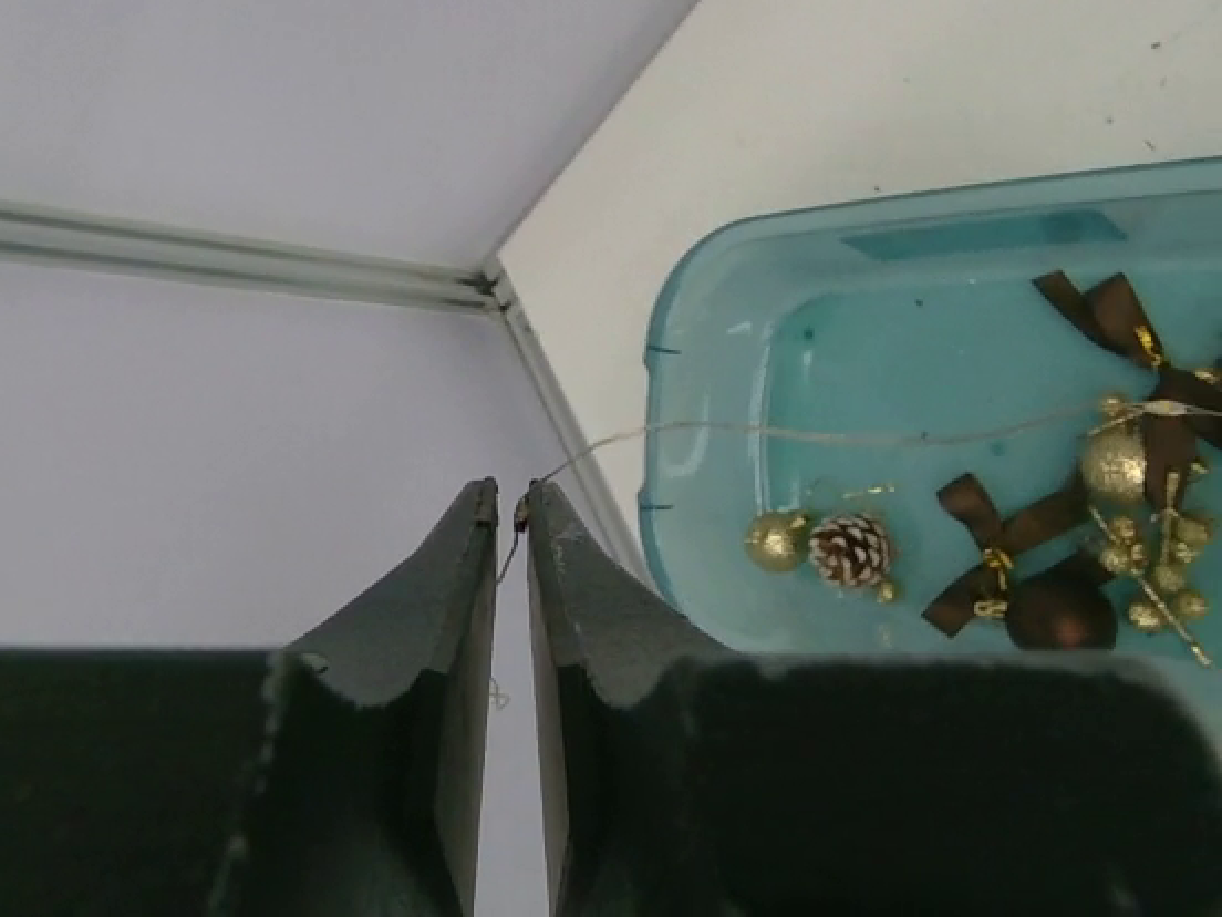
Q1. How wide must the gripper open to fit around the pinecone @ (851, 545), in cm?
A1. The real-world width of the pinecone @ (851, 545) is close to 4.5 cm.

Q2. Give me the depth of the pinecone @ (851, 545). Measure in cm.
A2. The pinecone @ (851, 545) has a depth from the camera of 49.9 cm.

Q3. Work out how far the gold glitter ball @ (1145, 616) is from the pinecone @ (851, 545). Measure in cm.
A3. From the gold glitter ball @ (1145, 616) to the pinecone @ (851, 545) it is 14.2 cm.

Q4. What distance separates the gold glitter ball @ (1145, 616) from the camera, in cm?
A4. Seen from the camera, the gold glitter ball @ (1145, 616) lies at a depth of 40.3 cm.

